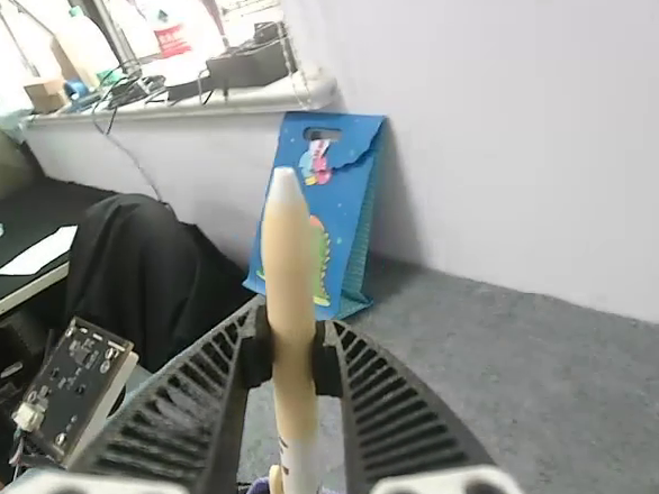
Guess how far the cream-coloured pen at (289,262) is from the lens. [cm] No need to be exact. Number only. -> 11
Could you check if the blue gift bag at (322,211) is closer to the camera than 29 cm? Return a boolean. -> False
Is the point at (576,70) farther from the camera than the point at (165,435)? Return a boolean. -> True
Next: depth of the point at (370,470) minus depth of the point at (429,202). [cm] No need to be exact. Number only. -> -56
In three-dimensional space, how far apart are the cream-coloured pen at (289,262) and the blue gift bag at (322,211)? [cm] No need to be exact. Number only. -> 56
